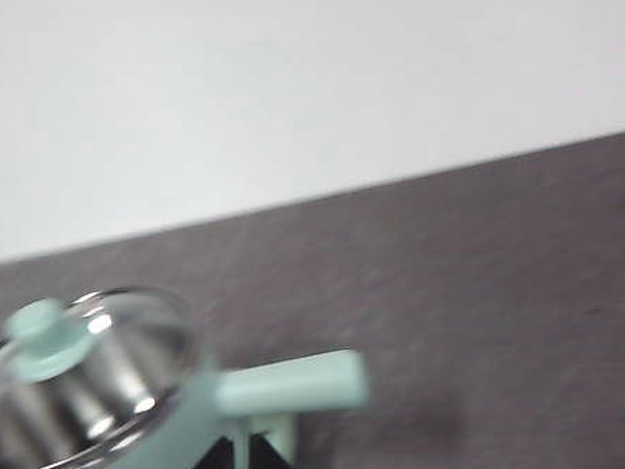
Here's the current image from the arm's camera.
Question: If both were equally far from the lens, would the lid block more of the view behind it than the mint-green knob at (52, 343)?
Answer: yes

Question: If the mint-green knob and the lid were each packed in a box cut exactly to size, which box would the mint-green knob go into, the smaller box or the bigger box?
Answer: the smaller box

